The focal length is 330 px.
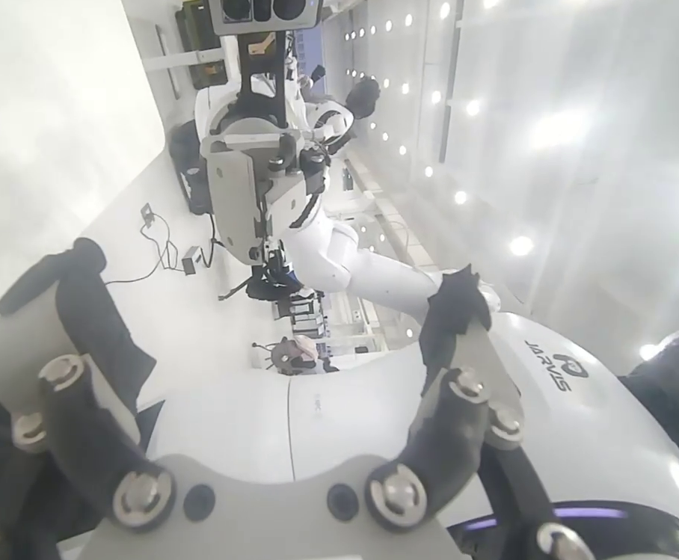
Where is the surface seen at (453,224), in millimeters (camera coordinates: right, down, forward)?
(2160, -1140, 7161)

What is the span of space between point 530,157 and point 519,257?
5.156ft

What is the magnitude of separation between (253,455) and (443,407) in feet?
1.36

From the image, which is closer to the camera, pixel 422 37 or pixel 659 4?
pixel 659 4

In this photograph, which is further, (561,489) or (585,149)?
(585,149)

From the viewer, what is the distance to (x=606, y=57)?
15.087 ft

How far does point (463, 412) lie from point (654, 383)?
60.7 centimetres

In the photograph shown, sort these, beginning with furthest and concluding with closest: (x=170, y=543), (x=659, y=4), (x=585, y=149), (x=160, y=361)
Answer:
(x=585, y=149) > (x=659, y=4) > (x=160, y=361) > (x=170, y=543)

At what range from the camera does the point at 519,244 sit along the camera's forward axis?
19.854ft

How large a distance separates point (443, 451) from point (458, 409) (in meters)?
0.01

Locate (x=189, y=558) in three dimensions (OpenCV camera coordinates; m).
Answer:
(-0.024, 0.043, 0.051)

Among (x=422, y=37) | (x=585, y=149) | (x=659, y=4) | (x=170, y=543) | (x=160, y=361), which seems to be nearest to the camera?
(x=170, y=543)

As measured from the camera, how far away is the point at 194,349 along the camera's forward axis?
95.26 inches

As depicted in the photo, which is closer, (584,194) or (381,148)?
(584,194)

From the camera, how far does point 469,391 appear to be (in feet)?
0.29

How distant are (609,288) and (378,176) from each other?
4.45m

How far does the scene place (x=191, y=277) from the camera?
245.7 cm

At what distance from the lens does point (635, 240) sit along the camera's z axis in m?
4.71

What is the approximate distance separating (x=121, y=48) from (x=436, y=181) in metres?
7.46

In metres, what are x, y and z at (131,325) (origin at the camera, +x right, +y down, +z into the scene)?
(-1.079, 0.234, 1.553)

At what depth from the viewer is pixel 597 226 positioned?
5.03 metres

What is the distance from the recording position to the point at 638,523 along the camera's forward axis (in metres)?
0.38

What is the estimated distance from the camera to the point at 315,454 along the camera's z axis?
42.2 cm
